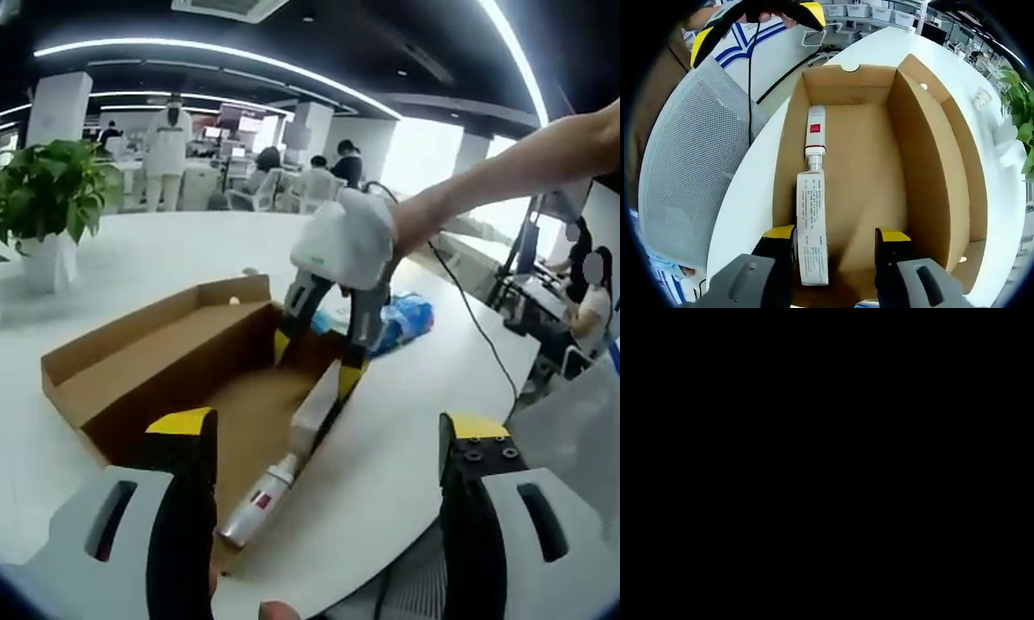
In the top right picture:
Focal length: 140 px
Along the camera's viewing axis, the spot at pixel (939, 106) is 205 millimeters out.
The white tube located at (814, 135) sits 187 millimeters from the camera.
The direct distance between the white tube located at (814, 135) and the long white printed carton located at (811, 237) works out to 134 millimeters.
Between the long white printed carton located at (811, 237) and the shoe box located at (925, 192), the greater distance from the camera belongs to the shoe box.
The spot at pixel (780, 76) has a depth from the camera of 1365 millimeters.
